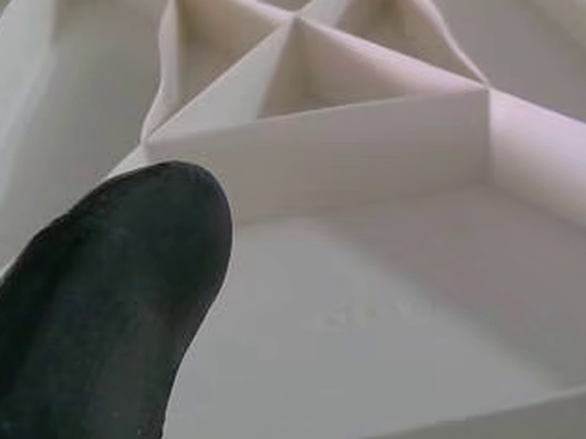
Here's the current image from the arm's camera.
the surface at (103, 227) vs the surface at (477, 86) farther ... the surface at (477, 86)
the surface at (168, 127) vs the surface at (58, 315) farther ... the surface at (168, 127)
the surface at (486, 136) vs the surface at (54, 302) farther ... the surface at (486, 136)
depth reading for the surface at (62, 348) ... 65 millimeters
